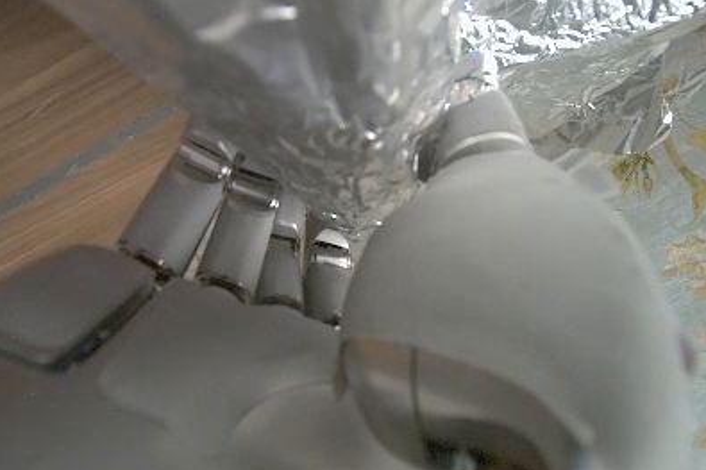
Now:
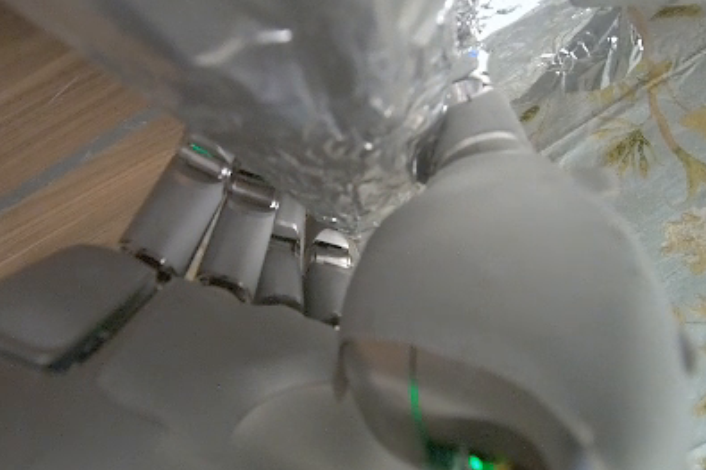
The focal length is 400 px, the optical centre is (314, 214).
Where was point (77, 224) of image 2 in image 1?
[67, 235]
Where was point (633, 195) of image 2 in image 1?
[636, 216]
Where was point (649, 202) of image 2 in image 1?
[653, 224]
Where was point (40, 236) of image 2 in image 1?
[29, 247]
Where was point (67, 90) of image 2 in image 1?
[48, 105]
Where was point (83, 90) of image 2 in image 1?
[65, 105]
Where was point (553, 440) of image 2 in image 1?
on the gripper
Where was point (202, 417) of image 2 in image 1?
moved
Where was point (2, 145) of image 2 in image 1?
out of view
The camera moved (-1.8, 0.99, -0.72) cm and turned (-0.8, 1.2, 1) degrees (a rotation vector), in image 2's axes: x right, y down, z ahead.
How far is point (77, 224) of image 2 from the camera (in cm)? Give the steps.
In image 1: (67, 235)
Lens distortion: small
Without the rotation = (67, 235) rotated by (0.8, -1.2, -1) degrees = (56, 234)
Parallax in x = 56 - 77 = -21 px
Pixels from centre = 56 - 314 = -258 px
Depth = (focal length * move right - pixels from centre * move ahead) / parallax = (400 * (-1.8) - (-258) * (-0.72)) / (-21) = (-720 - 185.76) / (-21) = -905.76 / (-21) = 43.1 cm
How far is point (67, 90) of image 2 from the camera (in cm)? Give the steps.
In image 1: (48, 105)
Lens distortion: small, but non-square pixels can throw off triangulation
Depth: about 27.8 cm
